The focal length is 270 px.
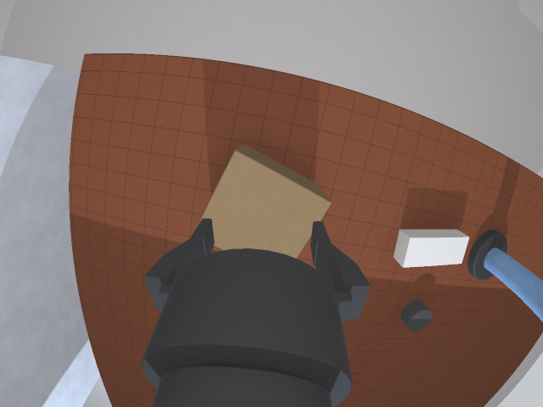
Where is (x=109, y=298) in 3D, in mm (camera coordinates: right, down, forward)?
(-273, 159, 369)

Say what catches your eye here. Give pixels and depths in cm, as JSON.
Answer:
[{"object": "box", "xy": [264, 205], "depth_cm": 23.2}, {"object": "block", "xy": [430, 248], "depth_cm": 31.3}, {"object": "cap", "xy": [416, 315], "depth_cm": 34.8}]

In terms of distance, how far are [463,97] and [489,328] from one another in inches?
51.20

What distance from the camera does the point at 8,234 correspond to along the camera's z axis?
0.358 m

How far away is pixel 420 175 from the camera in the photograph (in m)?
0.319

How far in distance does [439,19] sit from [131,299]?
70.78 inches

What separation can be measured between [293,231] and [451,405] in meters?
0.839

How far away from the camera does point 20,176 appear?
1.242 ft

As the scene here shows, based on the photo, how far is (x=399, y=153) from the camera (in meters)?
0.311

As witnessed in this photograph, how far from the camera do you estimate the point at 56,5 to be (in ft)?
3.084

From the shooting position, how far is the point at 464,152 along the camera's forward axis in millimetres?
309

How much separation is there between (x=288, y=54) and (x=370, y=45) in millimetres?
418

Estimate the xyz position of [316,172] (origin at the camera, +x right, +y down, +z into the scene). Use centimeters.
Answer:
(5.5, -3.8, 31.7)

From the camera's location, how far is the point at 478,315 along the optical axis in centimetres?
39.7

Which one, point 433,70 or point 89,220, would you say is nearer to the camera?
point 89,220

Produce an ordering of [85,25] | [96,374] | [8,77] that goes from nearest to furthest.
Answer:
1. [8,77]
2. [96,374]
3. [85,25]

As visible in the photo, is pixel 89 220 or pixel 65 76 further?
pixel 65 76

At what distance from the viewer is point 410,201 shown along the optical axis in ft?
1.077
